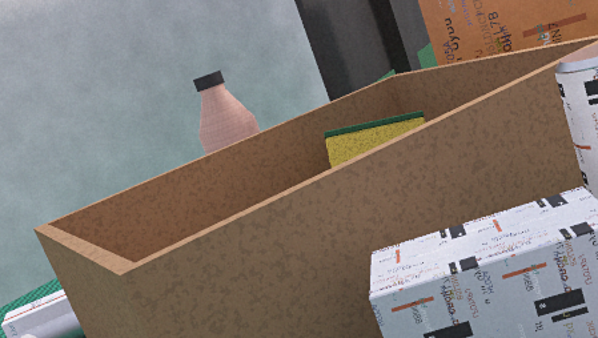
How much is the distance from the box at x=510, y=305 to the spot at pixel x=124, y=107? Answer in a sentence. My estimate is 856 millimeters.
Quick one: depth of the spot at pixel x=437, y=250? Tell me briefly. 354 millimeters from the camera.
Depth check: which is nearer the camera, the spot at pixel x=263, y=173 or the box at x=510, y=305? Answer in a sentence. The nearer one is the box at x=510, y=305.
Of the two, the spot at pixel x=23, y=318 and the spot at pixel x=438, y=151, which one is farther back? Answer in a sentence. I think the spot at pixel x=23, y=318.
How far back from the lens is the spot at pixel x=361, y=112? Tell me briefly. Around 744 millimeters.
